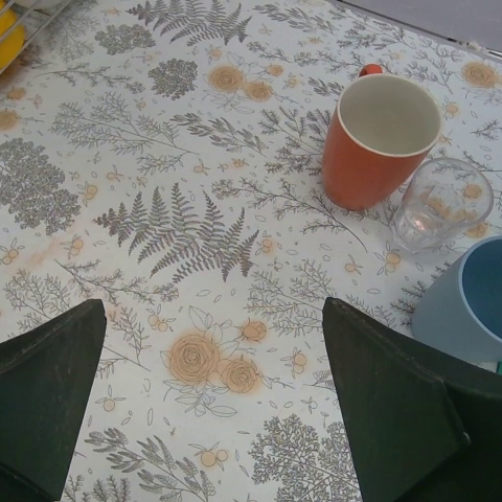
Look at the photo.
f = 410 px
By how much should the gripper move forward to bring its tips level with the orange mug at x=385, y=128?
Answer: Around 23.1 centimetres to go.
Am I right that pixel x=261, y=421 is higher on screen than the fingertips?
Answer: No.
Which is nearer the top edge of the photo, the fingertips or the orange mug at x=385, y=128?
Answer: The orange mug at x=385, y=128 is nearer the top of the photo than the fingertips.
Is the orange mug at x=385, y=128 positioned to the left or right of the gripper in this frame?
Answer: Right.
